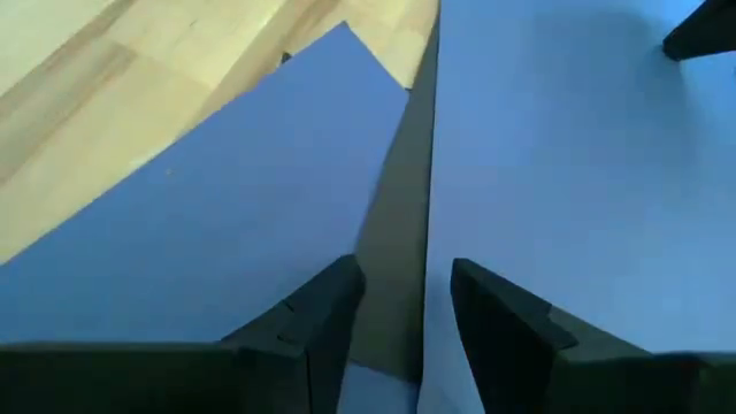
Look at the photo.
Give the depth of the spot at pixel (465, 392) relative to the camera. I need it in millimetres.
About 101 mm
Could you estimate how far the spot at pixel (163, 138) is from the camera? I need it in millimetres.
About 98 mm
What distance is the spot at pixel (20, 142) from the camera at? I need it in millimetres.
About 87 mm
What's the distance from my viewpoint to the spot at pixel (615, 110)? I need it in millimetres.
About 153 mm
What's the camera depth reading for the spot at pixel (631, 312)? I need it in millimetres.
About 124 mm
